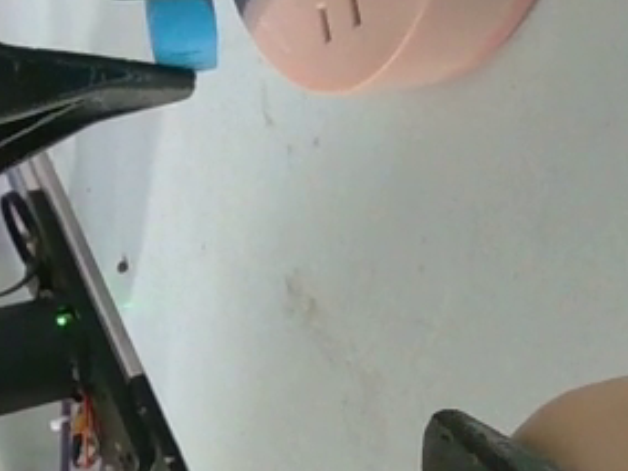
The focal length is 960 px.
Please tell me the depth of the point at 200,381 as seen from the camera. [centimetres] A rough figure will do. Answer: 42 cm
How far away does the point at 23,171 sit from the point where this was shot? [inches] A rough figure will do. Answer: 24 in
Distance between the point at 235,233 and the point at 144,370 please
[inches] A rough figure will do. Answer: 6 in
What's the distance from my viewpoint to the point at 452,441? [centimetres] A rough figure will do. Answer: 13 cm
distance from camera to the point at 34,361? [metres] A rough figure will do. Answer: 0.52 m
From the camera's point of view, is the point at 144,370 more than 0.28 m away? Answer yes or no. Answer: yes
